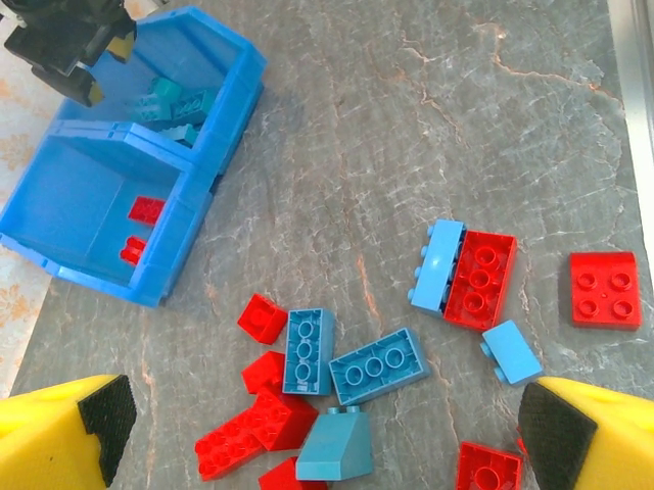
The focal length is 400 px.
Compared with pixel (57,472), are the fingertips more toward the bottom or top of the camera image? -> top
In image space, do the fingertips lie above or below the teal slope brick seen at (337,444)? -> above
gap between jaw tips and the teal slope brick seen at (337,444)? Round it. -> roughly 0.18 meters
